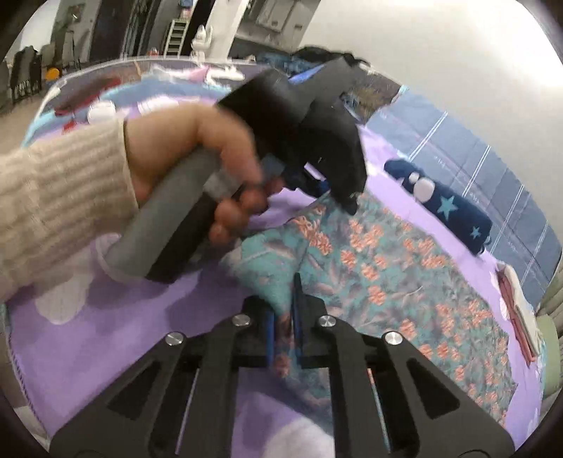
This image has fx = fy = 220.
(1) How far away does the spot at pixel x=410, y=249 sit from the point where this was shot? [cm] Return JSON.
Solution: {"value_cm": 24.2}
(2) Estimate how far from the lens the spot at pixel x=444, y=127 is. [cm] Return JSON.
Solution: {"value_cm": 79.8}
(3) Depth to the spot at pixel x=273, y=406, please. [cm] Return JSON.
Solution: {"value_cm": 8.9}
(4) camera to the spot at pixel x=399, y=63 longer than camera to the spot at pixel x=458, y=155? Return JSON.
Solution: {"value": true}
